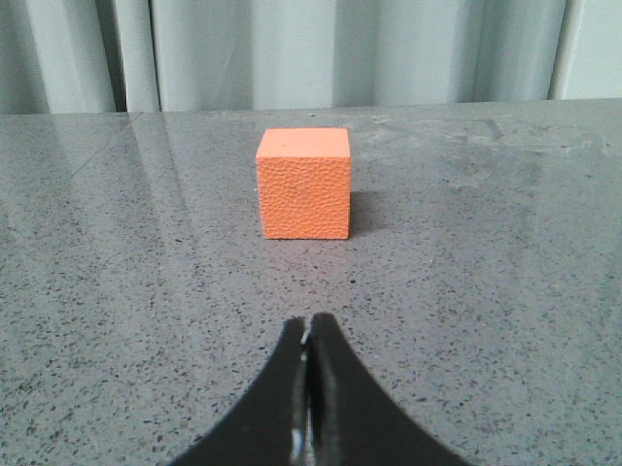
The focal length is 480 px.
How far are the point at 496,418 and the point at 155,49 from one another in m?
0.58

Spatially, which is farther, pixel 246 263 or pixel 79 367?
pixel 246 263

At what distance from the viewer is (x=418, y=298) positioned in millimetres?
262

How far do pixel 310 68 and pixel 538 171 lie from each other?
32.6 cm

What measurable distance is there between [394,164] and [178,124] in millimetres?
283

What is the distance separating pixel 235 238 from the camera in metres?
0.33

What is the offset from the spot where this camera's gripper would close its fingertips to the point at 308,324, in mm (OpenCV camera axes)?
(-3, 18, 116)

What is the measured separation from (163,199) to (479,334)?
10.34 inches

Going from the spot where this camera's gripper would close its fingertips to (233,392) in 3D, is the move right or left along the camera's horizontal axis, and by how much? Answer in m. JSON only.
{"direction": "left", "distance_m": 0.035}

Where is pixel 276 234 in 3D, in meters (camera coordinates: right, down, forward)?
(-0.021, 0.009, 0.324)

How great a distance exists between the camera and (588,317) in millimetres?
246

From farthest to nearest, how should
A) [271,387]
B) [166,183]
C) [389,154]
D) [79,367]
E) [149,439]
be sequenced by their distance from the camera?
[389,154] > [166,183] > [79,367] > [149,439] > [271,387]

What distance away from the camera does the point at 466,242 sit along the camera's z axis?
0.32 m

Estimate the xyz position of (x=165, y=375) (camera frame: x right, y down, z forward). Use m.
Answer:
(-0.064, 0.069, 0.216)

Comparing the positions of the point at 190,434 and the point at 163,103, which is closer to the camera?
the point at 190,434

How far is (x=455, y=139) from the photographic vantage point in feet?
1.69

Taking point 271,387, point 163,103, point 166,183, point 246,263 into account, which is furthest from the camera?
point 163,103

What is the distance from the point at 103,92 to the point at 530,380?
610mm

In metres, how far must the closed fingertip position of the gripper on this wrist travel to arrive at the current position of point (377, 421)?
0.05

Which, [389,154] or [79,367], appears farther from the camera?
[389,154]

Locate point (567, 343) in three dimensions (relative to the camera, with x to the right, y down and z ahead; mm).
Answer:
(123, 58, 229)

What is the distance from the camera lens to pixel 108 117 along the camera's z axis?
0.62 meters

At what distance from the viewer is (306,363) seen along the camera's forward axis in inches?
3.54

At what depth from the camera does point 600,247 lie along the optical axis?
30.8 centimetres

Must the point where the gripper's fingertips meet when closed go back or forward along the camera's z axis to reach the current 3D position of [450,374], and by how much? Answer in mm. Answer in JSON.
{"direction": "forward", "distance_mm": 97}

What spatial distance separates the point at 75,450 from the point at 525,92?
663 mm

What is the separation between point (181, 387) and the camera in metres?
0.21
